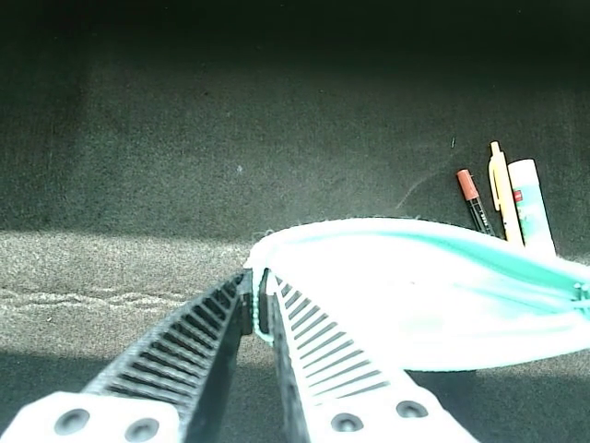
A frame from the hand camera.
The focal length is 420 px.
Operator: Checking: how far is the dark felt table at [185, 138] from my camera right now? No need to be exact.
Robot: 0.28 m
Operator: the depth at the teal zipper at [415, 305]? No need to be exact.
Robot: 0.18 m
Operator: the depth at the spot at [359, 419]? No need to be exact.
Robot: 0.08 m
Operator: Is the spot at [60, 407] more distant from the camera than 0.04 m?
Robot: Yep
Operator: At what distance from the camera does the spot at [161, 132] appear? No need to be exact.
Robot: 0.28 m
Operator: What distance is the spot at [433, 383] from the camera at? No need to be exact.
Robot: 0.26 m
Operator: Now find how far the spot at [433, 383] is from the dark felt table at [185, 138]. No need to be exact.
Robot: 0.23 m
